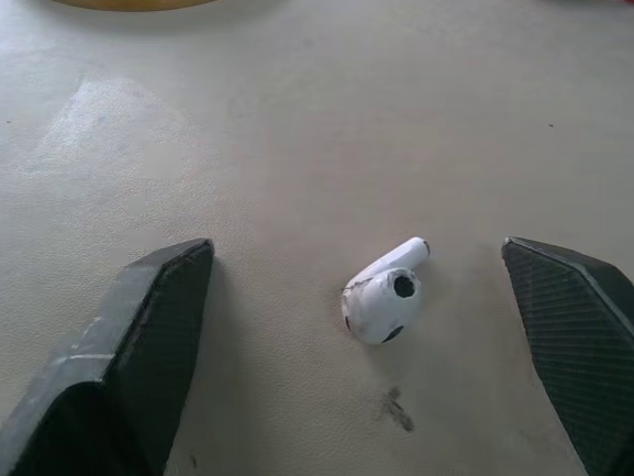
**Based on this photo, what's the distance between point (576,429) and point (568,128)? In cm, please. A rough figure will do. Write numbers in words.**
eleven centimetres

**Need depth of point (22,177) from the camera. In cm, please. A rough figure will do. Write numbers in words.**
twelve centimetres

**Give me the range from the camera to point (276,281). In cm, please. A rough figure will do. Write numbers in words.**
ten centimetres

